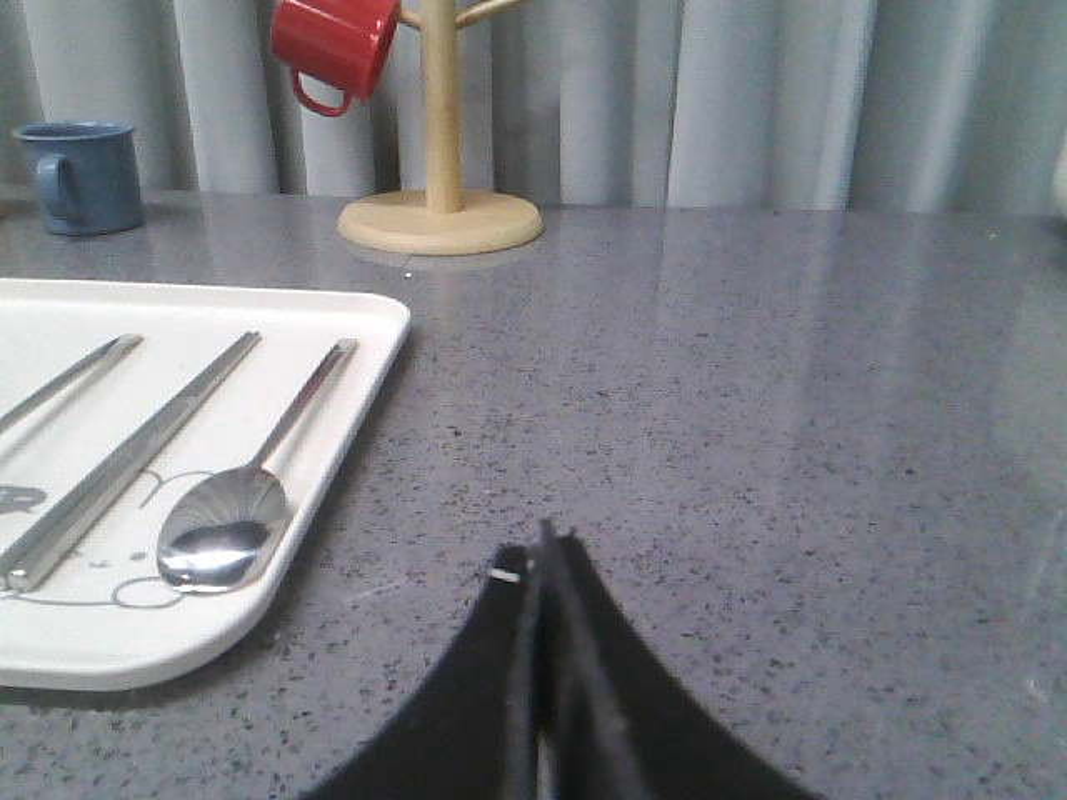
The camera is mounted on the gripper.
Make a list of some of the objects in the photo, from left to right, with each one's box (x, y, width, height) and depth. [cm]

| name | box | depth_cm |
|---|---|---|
| white tray | [0, 280, 410, 410] | 22.8 |
| blue mug | [13, 122, 130, 113] | 56.6 |
| metal spoon | [157, 340, 200, 253] | 25.4 |
| red mug | [270, 0, 130, 117] | 53.8 |
| wooden mug stand | [338, 0, 206, 255] | 59.4 |

